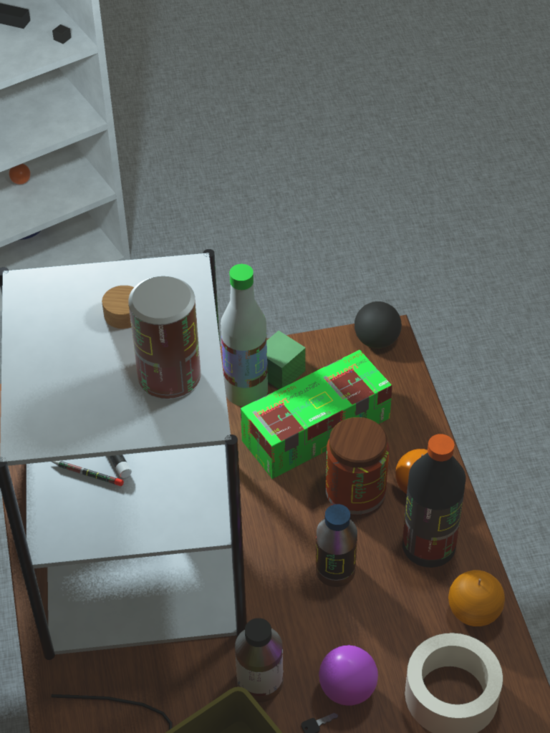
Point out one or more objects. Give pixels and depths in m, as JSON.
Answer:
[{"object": "jar", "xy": [357, 465], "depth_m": 1.782}]

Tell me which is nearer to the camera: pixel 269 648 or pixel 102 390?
pixel 102 390

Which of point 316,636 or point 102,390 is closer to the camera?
point 102,390

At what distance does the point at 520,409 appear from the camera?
2766 millimetres

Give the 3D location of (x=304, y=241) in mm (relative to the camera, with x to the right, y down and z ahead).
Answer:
(62, -266, 3076)

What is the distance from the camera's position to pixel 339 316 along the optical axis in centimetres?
293.0

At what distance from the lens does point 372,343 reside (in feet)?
6.618

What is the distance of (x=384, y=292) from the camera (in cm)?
297.4

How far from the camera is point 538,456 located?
269.0 cm

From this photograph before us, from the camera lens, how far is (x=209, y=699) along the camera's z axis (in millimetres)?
1692

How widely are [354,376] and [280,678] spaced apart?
44.1 cm

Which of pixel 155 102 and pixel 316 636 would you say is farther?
pixel 155 102

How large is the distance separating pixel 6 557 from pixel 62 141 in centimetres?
78.7

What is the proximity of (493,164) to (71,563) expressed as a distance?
1906mm

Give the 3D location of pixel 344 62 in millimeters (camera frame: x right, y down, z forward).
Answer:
(168, -733, 3482)

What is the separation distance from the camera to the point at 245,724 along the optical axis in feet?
5.470

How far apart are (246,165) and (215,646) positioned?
1694 mm

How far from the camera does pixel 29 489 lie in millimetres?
1655
